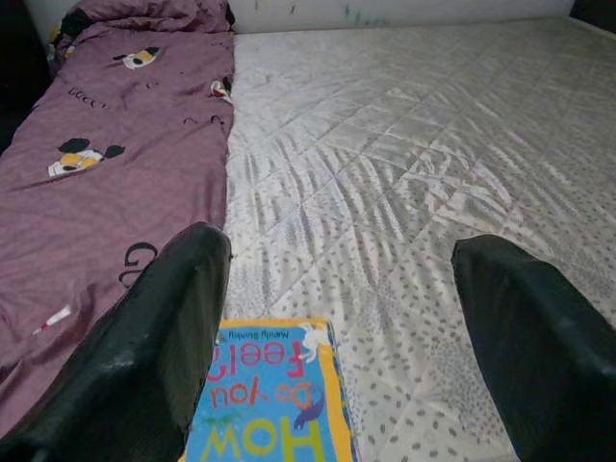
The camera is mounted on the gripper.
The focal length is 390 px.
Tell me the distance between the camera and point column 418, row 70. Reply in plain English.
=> The picture puts point column 418, row 70 at a depth of 108 cm.
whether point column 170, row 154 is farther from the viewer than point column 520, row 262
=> yes
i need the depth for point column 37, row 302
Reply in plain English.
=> From the viewpoint of this photo, point column 37, row 302 is 47 cm away.
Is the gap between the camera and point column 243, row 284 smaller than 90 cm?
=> yes
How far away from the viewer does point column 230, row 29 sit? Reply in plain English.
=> The camera sees point column 230, row 29 at a depth of 122 cm.
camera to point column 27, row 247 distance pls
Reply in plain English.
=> The depth of point column 27, row 247 is 55 cm.
